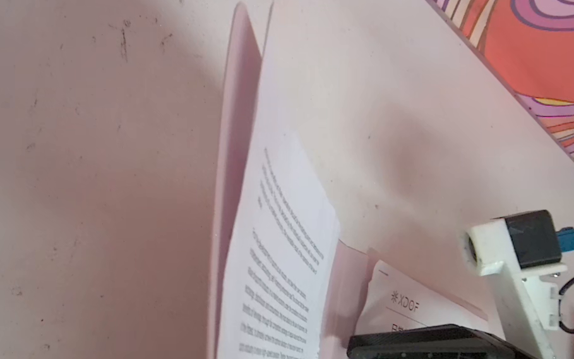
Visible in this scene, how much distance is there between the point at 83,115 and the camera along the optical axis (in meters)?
0.209

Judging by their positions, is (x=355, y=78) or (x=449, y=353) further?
(x=355, y=78)

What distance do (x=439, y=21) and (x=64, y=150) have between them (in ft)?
1.393

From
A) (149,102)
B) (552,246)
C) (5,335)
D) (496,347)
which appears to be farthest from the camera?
(552,246)

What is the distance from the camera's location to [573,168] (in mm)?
745

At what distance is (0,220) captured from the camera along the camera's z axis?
173 mm

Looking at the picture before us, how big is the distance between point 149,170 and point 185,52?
2.98 inches

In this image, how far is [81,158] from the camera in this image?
0.205 metres

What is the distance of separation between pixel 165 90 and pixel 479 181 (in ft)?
1.298

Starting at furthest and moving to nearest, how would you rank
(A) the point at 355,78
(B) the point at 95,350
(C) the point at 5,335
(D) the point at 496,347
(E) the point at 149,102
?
(A) the point at 355,78 > (D) the point at 496,347 > (E) the point at 149,102 > (B) the point at 95,350 > (C) the point at 5,335

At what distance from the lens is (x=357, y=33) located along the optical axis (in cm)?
39.3

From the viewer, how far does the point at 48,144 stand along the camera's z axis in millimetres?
194

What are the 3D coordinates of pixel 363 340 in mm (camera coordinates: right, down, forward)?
(52, 109, 314)

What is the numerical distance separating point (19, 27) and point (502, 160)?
0.540 metres

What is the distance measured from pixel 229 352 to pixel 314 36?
0.289 meters

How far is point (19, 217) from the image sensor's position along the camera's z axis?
18.0 cm

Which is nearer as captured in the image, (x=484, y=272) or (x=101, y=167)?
(x=101, y=167)

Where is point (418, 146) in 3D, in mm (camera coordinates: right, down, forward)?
(119, -27, 442)

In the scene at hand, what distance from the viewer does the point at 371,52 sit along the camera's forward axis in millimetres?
405

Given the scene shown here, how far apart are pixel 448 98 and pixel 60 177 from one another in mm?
413

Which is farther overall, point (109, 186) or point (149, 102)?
point (149, 102)

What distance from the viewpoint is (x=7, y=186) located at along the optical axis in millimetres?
178

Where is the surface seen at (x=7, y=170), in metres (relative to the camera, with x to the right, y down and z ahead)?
(-0.131, -0.005, 0.179)
